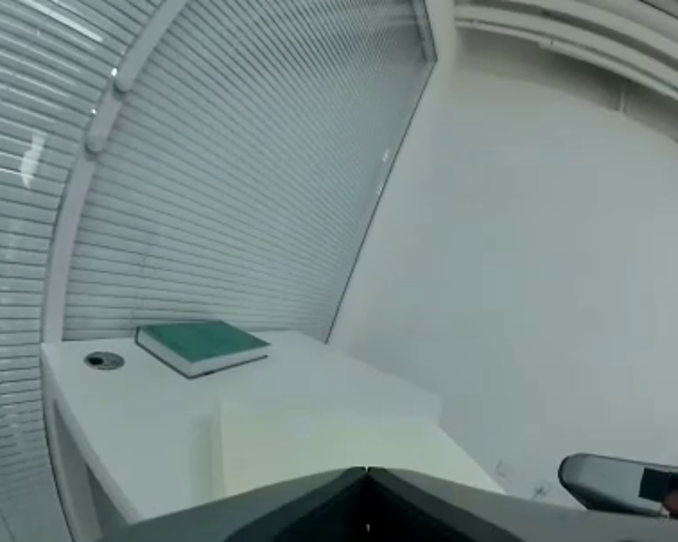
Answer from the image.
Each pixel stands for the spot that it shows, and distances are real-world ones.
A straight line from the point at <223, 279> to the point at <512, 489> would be 1.646 m long.
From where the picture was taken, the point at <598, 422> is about 0.857 m away.
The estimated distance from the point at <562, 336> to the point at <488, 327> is 0.383 m.
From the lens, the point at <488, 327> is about 1.150 m away.
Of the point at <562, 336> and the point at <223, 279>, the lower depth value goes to the point at <223, 279>.
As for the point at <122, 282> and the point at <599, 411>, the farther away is the point at <599, 411>.
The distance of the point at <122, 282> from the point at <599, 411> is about 1.892 m.
